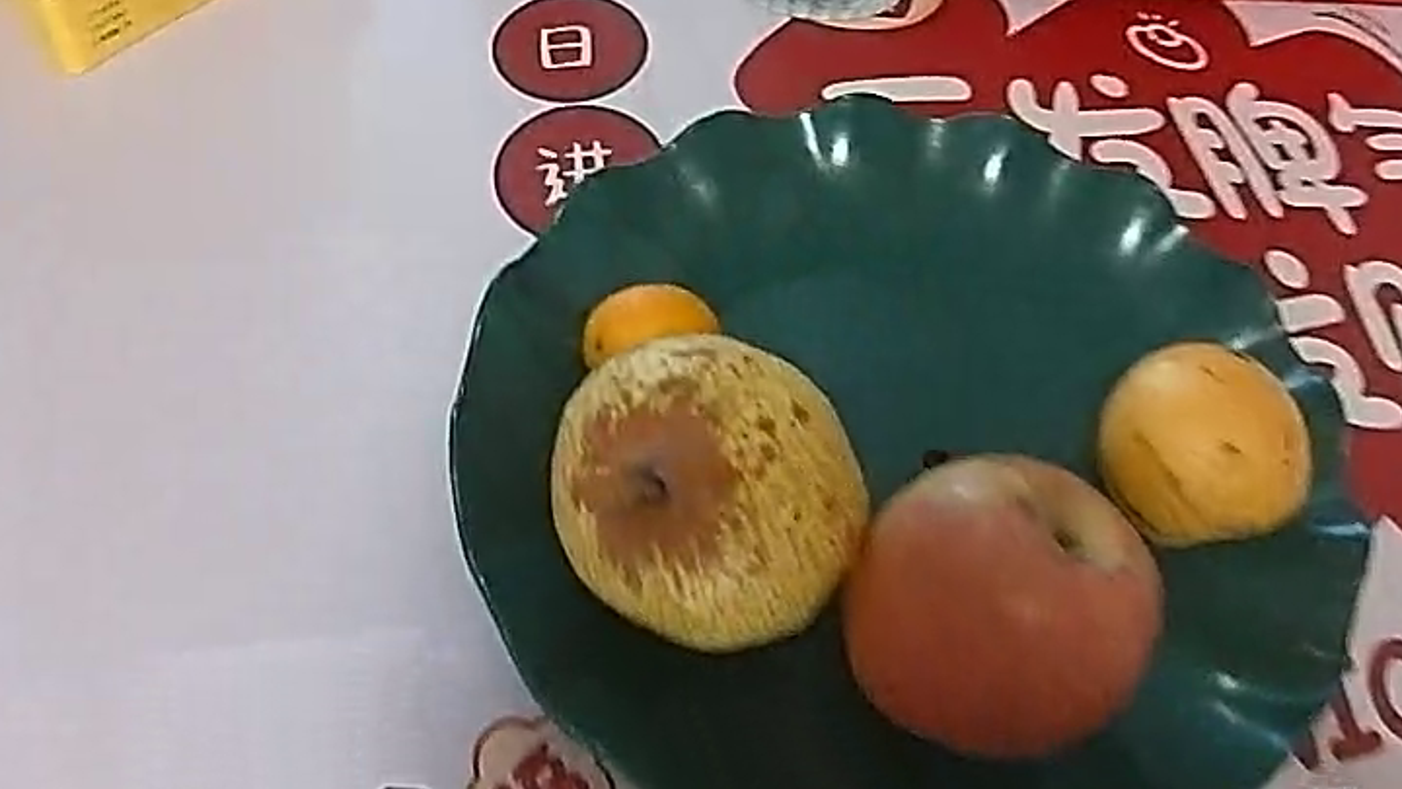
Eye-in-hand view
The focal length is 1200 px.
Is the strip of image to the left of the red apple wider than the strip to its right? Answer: yes
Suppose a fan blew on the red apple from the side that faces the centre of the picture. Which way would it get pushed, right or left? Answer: right
